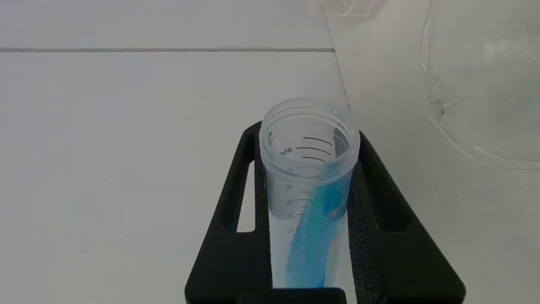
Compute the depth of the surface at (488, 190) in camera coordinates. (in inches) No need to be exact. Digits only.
9
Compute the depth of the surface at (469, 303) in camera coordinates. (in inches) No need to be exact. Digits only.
10
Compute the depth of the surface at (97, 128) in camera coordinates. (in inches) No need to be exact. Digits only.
13
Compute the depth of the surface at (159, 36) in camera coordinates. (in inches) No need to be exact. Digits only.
15
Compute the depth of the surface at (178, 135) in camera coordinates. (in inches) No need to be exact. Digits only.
13
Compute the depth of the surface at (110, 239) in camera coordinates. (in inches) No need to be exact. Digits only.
12
